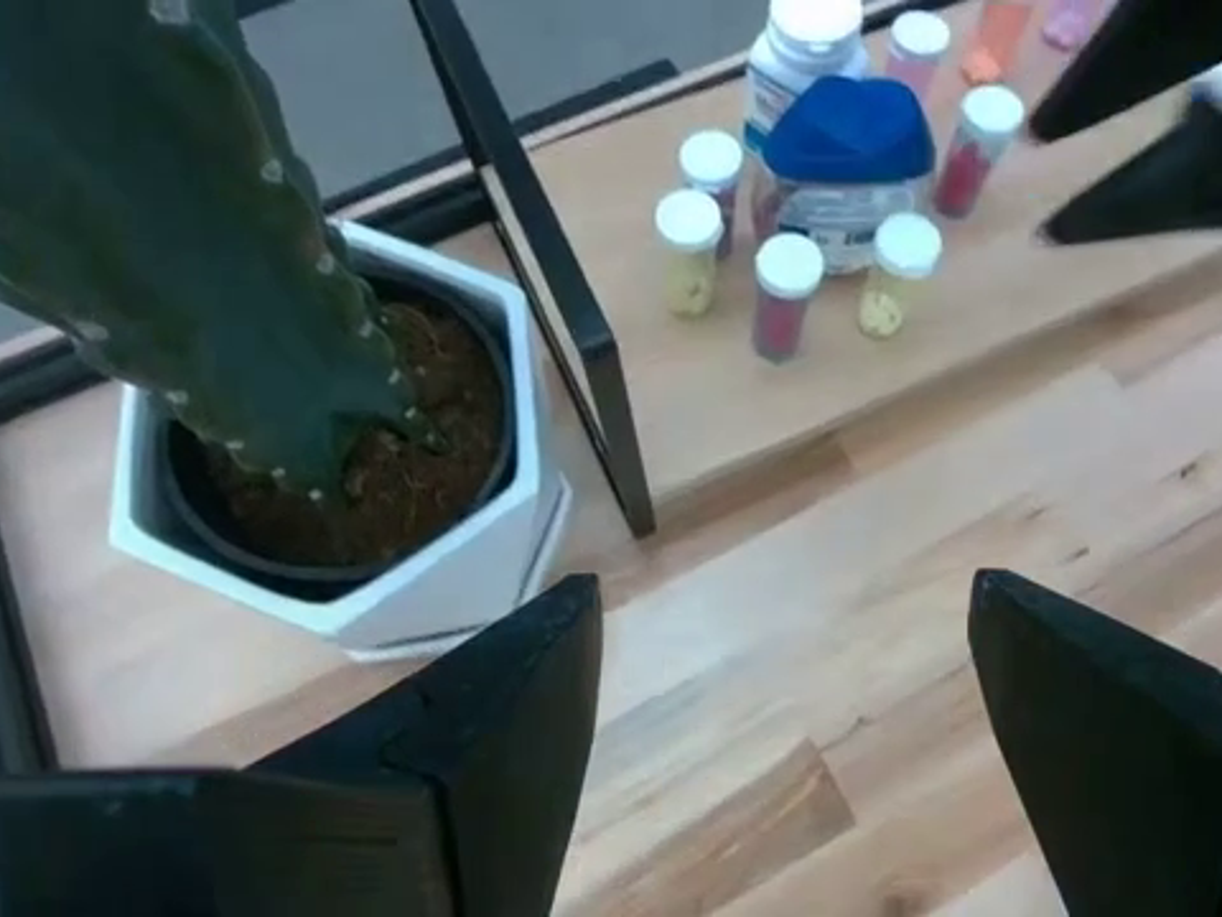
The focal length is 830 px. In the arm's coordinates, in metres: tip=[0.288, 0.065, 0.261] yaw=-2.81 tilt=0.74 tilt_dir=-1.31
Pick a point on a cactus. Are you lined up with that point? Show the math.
Cactus: at (271, 332)
Going straight down, the gripper lands at: (696, 745)
Gap right in the image ≈ -0.104 m
Gap up in the image ≈ 0.072 m
Image right, in the arm's axes = (cos(yaw), sin(yaw)) = (cos(-2.81), sin(-2.81)) = (-0.946, -0.326)
Image up, in the arm's axes = (-sin(yaw), cos(yaw)) = (0.326, -0.946)
Move = gap right × image right + gap up × image up = -0.104 × (-0.946, -0.326) + 0.072 × (0.326, -0.946) = (0.122, -0.034) m
Target = tip + move = (0.288, 0.065) + (0.122, -0.034) = (0.410, 0.031) m
Distance to move = √(0.122² + (-0.034)²) = 0.127 m
Lined up (within 0.02 m)? 0.127 ≥ 0.02, so no
